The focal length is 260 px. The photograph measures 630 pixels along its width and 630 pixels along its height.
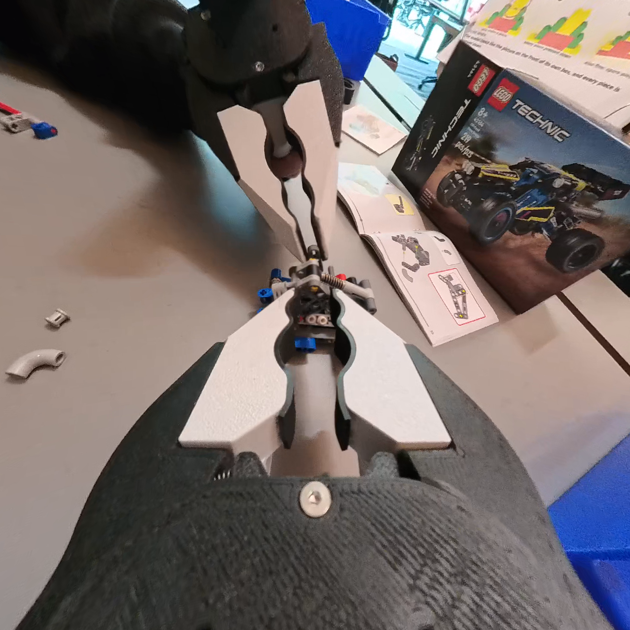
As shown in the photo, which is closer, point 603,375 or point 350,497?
point 350,497

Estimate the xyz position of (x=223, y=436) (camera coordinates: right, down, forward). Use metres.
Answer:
(-0.022, 0.030, 0.064)

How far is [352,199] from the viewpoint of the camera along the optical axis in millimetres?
296

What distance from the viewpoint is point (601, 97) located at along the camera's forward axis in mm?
278

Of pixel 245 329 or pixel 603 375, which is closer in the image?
pixel 245 329

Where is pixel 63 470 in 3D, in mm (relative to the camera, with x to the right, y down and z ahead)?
(-112, 69, 118)

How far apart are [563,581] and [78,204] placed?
291 millimetres

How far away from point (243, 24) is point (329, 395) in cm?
22.7

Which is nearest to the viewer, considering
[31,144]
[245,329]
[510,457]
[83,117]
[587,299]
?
[510,457]

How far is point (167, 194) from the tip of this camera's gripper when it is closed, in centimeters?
17.2

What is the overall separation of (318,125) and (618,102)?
0.343 m

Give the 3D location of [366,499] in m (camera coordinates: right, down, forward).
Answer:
(0.010, 0.035, 0.049)

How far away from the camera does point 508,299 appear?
0.956 feet

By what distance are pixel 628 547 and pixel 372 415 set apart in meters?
0.133

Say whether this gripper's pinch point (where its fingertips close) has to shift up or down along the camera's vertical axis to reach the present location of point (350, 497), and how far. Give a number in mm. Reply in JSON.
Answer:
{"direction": "down", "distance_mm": 49}

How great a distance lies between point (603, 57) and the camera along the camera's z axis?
0.928 feet

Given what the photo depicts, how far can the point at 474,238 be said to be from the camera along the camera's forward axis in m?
0.303

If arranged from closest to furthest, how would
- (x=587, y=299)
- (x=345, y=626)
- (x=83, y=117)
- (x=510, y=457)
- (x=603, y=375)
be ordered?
(x=345, y=626) < (x=510, y=457) < (x=83, y=117) < (x=603, y=375) < (x=587, y=299)

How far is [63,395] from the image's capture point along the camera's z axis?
132 millimetres

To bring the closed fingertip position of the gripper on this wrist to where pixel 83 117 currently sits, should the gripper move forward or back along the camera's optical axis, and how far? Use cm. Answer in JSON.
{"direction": "forward", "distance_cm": 9.4}

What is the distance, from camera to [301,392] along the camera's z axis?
170mm

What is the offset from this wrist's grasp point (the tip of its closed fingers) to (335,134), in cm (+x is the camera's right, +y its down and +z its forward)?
(1.2, -9.3, 0.5)

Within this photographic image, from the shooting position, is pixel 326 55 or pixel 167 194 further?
pixel 167 194

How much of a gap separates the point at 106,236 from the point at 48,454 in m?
0.140

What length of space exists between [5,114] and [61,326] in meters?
0.219

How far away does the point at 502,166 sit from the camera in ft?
0.864

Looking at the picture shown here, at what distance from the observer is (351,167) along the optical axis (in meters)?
0.347
